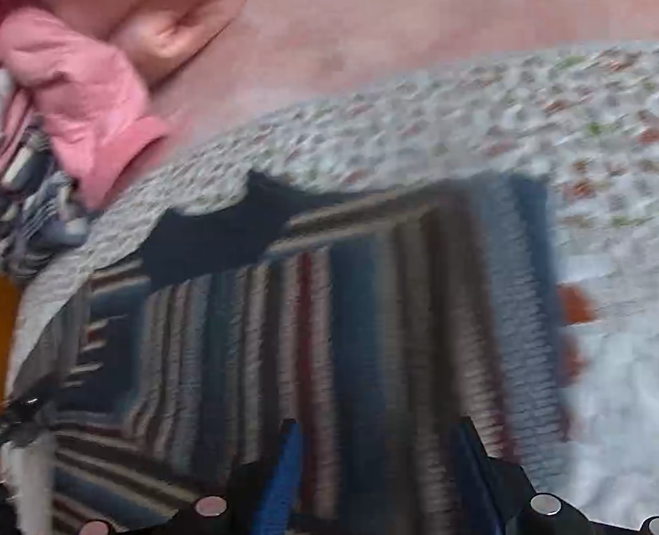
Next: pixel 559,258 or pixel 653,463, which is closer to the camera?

pixel 653,463

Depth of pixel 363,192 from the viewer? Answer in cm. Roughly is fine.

26

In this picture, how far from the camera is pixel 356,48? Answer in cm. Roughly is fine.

36

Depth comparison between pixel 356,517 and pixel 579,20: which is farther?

pixel 579,20

